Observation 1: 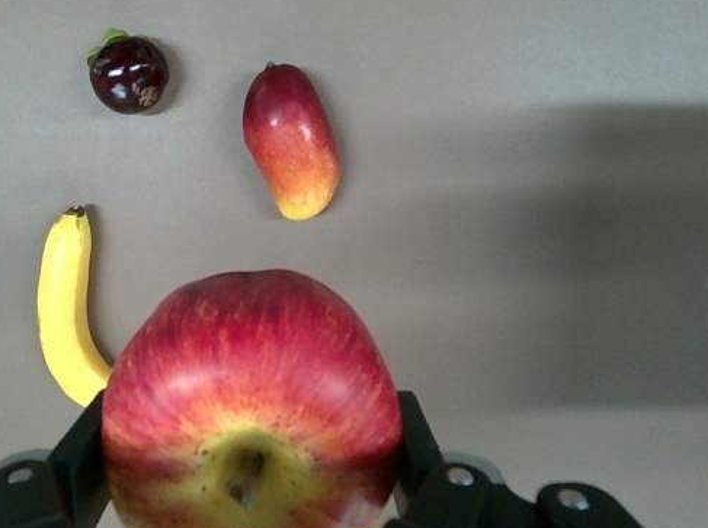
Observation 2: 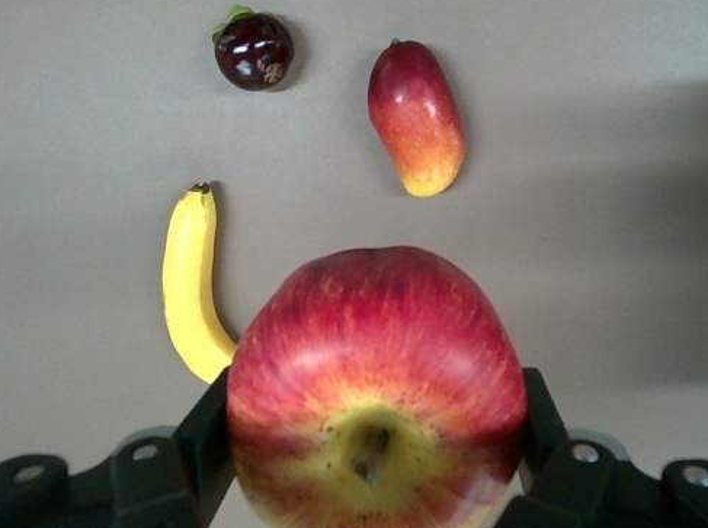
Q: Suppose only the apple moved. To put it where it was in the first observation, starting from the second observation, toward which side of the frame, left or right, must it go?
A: left
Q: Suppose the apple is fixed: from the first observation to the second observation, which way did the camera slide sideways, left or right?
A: left
